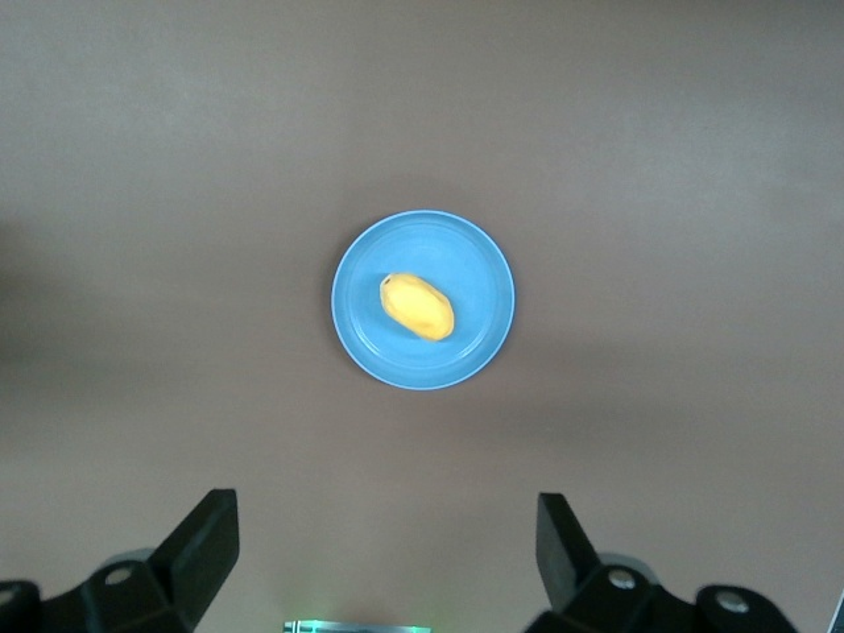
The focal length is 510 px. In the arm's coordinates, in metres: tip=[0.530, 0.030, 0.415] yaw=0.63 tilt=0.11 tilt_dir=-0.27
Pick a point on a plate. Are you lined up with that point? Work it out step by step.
Plate: at (431, 244)
Spot straight below the gripper: (386, 306)
Gap right in the image ≈ 0.052 m
Gap up in the image ≈ 0.059 m
Image right, in the arm's axes = (cos(yaw), sin(yaw)) = (cos(0.63), sin(0.63)) = (0.808, 0.589)
Image up, in the arm's axes = (-sin(yaw), cos(yaw)) = (-0.589, 0.808)
Move = gap right × image right + gap up × image up = 0.052 × (0.808, 0.589) + 0.059 × (-0.589, 0.808) = (0.007, 0.078) m
Target = tip + move = (0.530, 0.030) + (0.007, 0.078) = (0.537, 0.108) m
Length of the move = √(0.007² + 0.078²) = 0.078 m
Lined up (within 0.02 m)? 0.078 ≥ 0.02, so no
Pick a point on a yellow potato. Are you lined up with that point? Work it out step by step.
Yellow potato: at (412, 300)
Spot straight below the gripper: (386, 306)
Gap right in the image ≈ 0.026 m
Gap up in the image ≈ 0.007 m
Image right, in the arm's axes = (cos(yaw), sin(yaw)) = (cos(0.63), sin(0.63)) = (0.808, 0.589)
Image up, in the arm's axes = (-sin(yaw), cos(yaw)) = (-0.589, 0.808)
Move = gap right × image right + gap up × image up = 0.026 × (0.808, 0.589) + 0.007 × (-0.589, 0.808) = (0.017, 0.021) m
Target = tip + move = (0.530, 0.030) + (0.017, 0.021) = (0.547, 0.051) m
Length of the move = √(0.017² + 0.021²) = 0.027 m
Lined up (within 0.02 m)? 0.027 ≥ 0.02, so no
